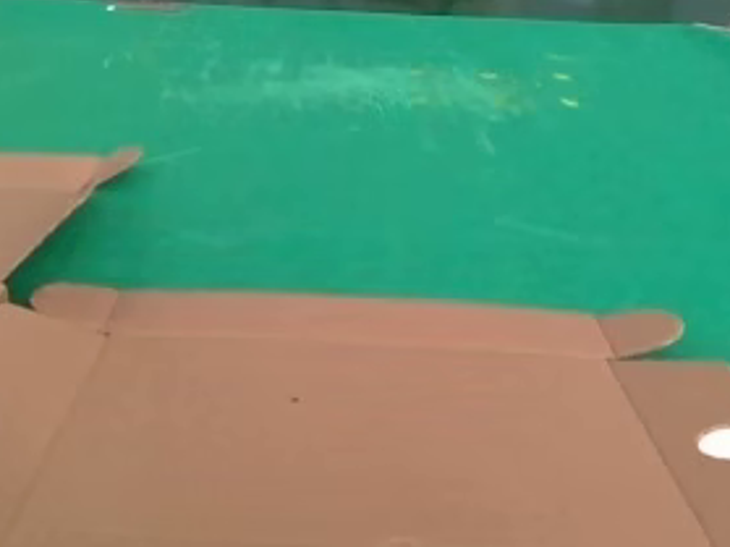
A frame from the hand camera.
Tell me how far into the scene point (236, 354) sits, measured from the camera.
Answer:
Roughly 45.0 centimeters from the viewpoint.
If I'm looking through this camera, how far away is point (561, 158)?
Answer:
68.0 centimeters or so.
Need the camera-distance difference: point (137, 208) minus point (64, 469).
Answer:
Estimated 24.7 centimeters.
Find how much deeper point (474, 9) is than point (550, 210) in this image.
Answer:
Around 256.8 centimeters, I think.
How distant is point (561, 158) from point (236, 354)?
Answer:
It comes to 31.5 centimeters.
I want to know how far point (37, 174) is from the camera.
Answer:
Point (37, 174) sits about 63.2 centimeters away.
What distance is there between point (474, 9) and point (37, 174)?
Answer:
My estimate is 271.6 centimeters.
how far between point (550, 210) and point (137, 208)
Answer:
About 24.5 centimeters apart.
